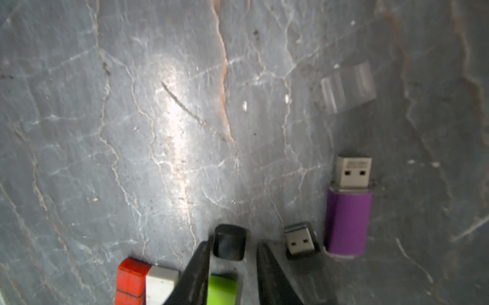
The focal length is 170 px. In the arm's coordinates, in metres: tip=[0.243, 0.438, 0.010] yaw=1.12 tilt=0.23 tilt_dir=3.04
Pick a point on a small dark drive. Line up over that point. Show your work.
Small dark drive: at (300, 241)
Where the gripper would land: (236, 250)
Offset right in the picture ≈ 0.031 m
Offset up in the picture ≈ 0.013 m
Picture right, in the arm's axes = (cos(yaw), sin(yaw)) = (cos(1.12), sin(1.12)) = (0.436, 0.900)
Picture up, in the arm's axes = (-sin(yaw), cos(yaw)) = (-0.900, 0.436)
Move = offset right × picture right + offset up × picture up = 0.031 × (0.436, 0.900) + 0.013 × (-0.900, 0.436) = (0.002, 0.034) m
New position = tip + move = (0.243, 0.438) + (0.002, 0.034) = (0.245, 0.472) m
Length of the move = √(0.002² + 0.034²) = 0.034 m
Lined up to begin with (within 0.02 m)? 0.034 ≥ 0.02, so no
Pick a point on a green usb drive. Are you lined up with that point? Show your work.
Green usb drive: at (222, 289)
Where the gripper would land: (236, 250)
Offset right in the picture ≈ -0.007 m
Offset up in the picture ≈ -0.020 m
Picture right, in the arm's axes = (cos(yaw), sin(yaw)) = (cos(1.12), sin(1.12)) = (0.436, 0.900)
Picture up, in the arm's axes = (-sin(yaw), cos(yaw)) = (-0.900, 0.436)
Move = offset right × picture right + offset up × picture up = -0.007 × (0.436, 0.900) + (-0.020) × (-0.900, 0.436) = (0.015, -0.015) m
New position = tip + move = (0.243, 0.438) + (0.015, -0.015) = (0.258, 0.423) m
Length of the move = √(0.015² + (-0.015)²) = 0.021 m
Lined up (within 0.02 m)? 0.021 ≥ 0.02, so no
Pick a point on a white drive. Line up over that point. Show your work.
White drive: at (161, 286)
Where the gripper would land: (236, 250)
Offset right in the picture ≈ -0.045 m
Offset up in the picture ≈ -0.025 m
Picture right, in the arm's axes = (cos(yaw), sin(yaw)) = (cos(1.12), sin(1.12)) = (0.436, 0.900)
Picture up, in the arm's axes = (-sin(yaw), cos(yaw)) = (-0.900, 0.436)
Move = offset right × picture right + offset up × picture up = -0.045 × (0.436, 0.900) + (-0.025) × (-0.900, 0.436) = (0.003, -0.051) m
New position = tip + move = (0.243, 0.438) + (0.003, -0.051) = (0.246, 0.387) m
Length of the move = √(0.003² + (-0.051)²) = 0.051 m
Lined up to begin with (within 0.02 m)? 0.051 ≥ 0.02, so no
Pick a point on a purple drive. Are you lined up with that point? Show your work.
Purple drive: at (348, 218)
Where the gripper would land: (236, 250)
Offset right in the picture ≈ 0.051 m
Offset up in the picture ≈ 0.028 m
Picture right, in the arm's axes = (cos(yaw), sin(yaw)) = (cos(1.12), sin(1.12)) = (0.436, 0.900)
Picture up, in the arm's axes = (-sin(yaw), cos(yaw)) = (-0.900, 0.436)
Move = offset right × picture right + offset up × picture up = 0.051 × (0.436, 0.900) + 0.028 × (-0.900, 0.436) = (-0.003, 0.058) m
New position = tip + move = (0.243, 0.438) + (-0.003, 0.058) = (0.240, 0.496) m
Length of the move = √((-0.003)² + 0.058²) = 0.058 m
Lined up (within 0.02 m)? 0.058 ≥ 0.02, so no
